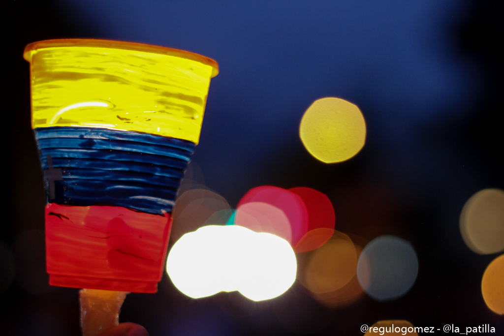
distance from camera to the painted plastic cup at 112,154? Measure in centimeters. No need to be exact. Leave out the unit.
18
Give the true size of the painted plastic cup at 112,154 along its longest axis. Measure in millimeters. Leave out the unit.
92
